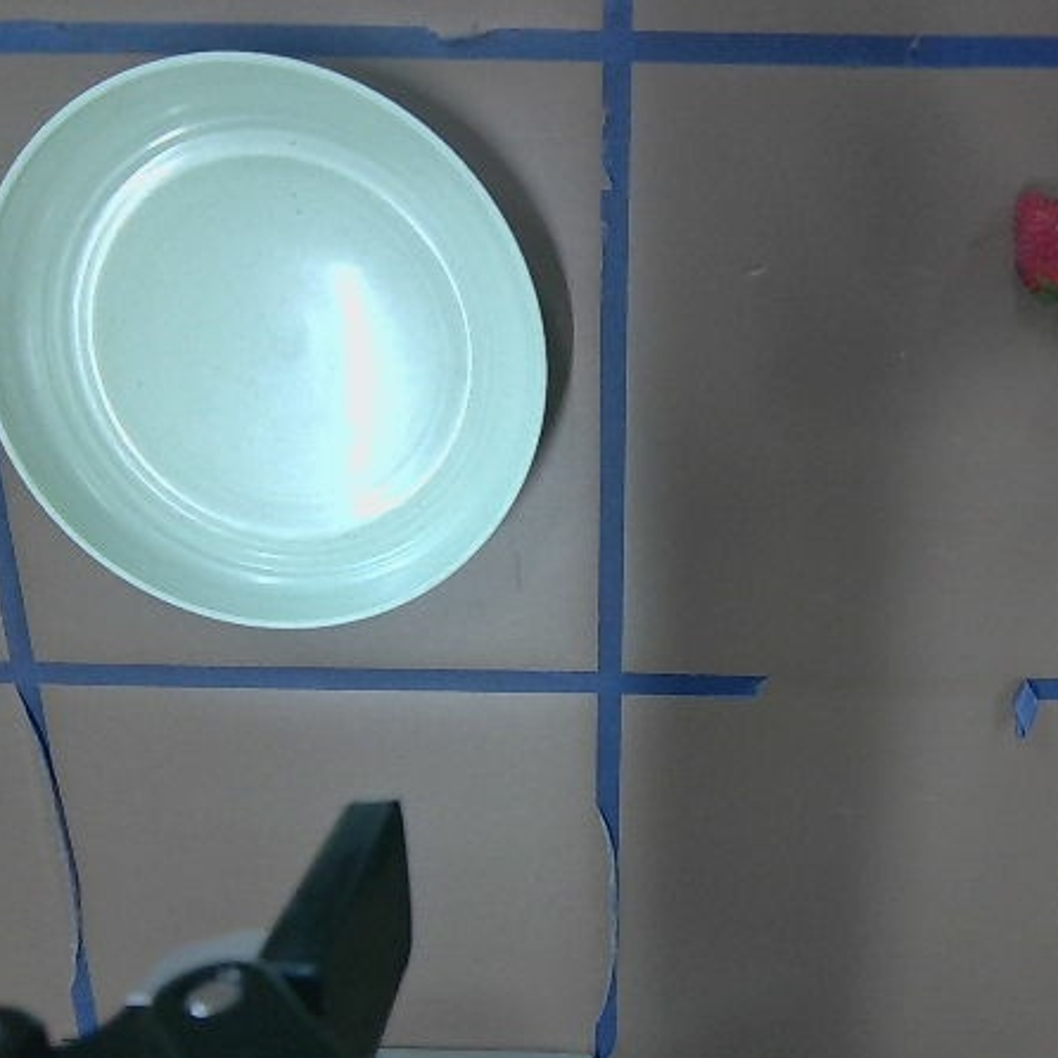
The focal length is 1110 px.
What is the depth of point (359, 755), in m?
0.47
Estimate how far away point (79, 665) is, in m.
0.45
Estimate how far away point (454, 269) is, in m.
0.39
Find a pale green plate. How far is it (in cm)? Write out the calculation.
Pixel: (262, 333)
Opposite edges: (45, 128), (471, 554)
Size in the image = sqrt((471 - 45)**2 + (554 - 128)**2) = 602 px
True size ~ 19.7 cm
Distance = focal length * true size / size in the image = 1110 * 19.7 / 602 = 36.3 cm
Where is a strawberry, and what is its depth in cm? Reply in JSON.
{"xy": [1056, 233], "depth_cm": 37.1}
